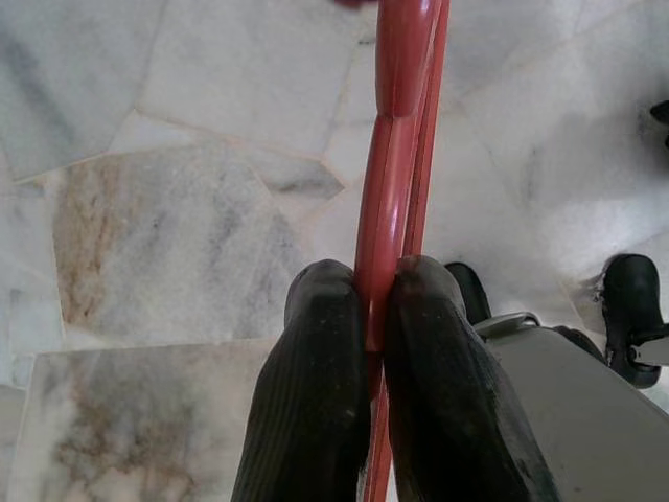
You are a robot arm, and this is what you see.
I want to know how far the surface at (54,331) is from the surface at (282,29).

It comes to 62.4 centimetres.

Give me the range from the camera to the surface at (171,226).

I'd estimate 68.6 centimetres.

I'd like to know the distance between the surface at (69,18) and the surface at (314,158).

Around 46.1 centimetres, point to point.

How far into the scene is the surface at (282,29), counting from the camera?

I'd estimate 65.6 centimetres.

